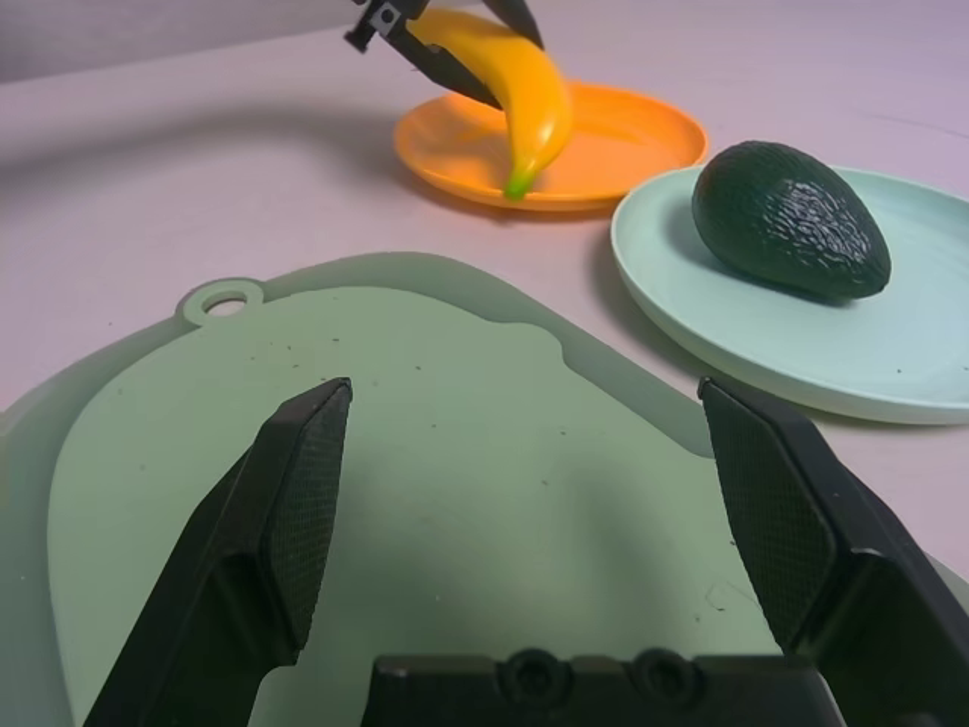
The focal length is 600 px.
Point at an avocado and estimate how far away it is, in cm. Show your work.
Pixel: (782, 220)
Edge pixels: (697, 186), (890, 254)
Size in the image = √((890 − 697)² + (254 − 186)²) = 205 px
Real size ≈ 8.2 cm
Depth = focal length × real size ÷ size in the image = 600 × 8.2 ÷ 205 = 24.0 cm
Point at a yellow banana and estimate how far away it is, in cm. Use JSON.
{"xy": [509, 64], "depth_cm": 32.4}
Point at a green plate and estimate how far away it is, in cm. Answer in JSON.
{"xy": [883, 356], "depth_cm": 22.7}
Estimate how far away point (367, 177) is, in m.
0.36
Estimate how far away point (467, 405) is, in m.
0.21
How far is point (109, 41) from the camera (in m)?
0.58
